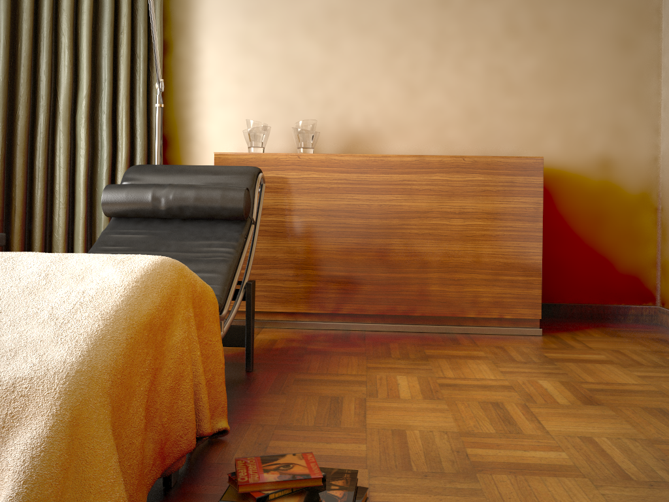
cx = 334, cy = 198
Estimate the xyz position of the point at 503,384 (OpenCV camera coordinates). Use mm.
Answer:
(612, 670, 2091)

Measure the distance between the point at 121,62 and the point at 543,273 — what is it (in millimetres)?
2619

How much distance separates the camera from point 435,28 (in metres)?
3.36

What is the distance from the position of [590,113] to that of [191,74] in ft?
7.67

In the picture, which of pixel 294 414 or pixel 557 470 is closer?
pixel 557 470

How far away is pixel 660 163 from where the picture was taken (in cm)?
329

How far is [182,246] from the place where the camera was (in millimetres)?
2133

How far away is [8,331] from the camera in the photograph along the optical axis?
3.27 feet

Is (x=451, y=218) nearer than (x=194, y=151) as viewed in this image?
Yes

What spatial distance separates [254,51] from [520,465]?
2676 mm

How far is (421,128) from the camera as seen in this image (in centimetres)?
336

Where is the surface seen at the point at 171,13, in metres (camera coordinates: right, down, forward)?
(-0.97, -1.11, 3.44)

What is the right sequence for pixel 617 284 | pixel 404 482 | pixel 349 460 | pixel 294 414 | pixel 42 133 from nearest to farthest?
pixel 404 482 < pixel 349 460 < pixel 294 414 < pixel 42 133 < pixel 617 284

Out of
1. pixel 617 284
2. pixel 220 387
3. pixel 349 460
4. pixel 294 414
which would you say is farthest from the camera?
pixel 617 284

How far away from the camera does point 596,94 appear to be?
331 centimetres

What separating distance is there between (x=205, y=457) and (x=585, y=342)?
2010 millimetres

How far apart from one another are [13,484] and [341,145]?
2.72 meters

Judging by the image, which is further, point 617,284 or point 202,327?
point 617,284

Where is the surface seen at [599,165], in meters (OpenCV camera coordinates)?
(1.52, -0.19, 3.31)

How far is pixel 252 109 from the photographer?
3411mm

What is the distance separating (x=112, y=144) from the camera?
3111 millimetres

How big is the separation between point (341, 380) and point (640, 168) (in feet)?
7.41

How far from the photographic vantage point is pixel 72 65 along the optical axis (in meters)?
2.94
